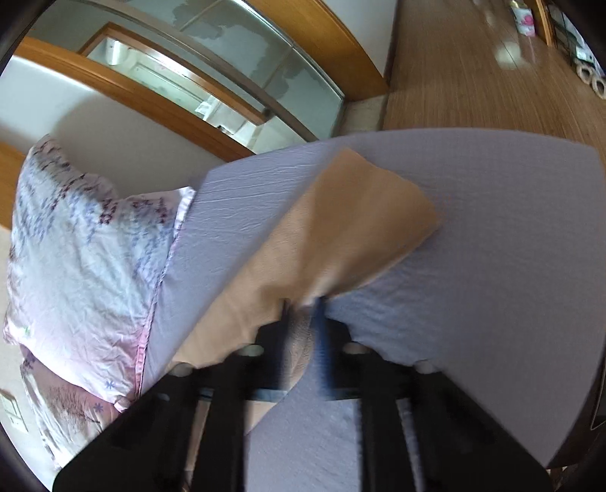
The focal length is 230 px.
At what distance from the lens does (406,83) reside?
1.03 meters

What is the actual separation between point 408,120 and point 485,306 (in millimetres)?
1171

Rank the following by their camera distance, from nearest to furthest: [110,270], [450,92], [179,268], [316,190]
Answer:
[316,190] < [110,270] < [179,268] < [450,92]

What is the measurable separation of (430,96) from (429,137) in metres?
1.19

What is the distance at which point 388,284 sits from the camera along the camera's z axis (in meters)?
0.13

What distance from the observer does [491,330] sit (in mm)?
85

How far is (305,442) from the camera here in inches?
4.65

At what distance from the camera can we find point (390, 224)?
0.14 meters

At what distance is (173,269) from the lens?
0.33 m

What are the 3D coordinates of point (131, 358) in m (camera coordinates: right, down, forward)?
(-0.284, 0.189, 0.277)

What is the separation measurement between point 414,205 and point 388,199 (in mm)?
18

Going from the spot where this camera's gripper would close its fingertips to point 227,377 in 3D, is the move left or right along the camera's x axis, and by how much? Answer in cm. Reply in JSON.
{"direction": "left", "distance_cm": 2.6}

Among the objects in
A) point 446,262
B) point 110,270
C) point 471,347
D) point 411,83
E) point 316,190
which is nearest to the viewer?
point 471,347

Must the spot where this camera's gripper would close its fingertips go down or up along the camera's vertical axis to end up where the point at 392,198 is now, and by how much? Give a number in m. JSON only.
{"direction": "up", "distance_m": 0.067}

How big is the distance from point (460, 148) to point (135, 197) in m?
0.38

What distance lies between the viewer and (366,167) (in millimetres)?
164

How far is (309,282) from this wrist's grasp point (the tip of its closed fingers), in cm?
3.1

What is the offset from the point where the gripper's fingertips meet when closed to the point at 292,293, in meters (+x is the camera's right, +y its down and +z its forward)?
(-0.008, -0.003, 0.033)

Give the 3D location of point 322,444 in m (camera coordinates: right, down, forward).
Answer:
(0.013, 0.130, 0.111)

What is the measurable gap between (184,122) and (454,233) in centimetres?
48.7

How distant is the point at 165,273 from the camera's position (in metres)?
0.31

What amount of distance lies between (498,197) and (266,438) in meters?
0.24

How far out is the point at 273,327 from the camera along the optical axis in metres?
0.10

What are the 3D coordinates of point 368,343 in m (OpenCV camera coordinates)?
(0.040, 0.059, 0.128)

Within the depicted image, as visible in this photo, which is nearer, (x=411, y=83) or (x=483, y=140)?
(x=483, y=140)

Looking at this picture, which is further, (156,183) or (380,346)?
(156,183)

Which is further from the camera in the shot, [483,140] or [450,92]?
[450,92]
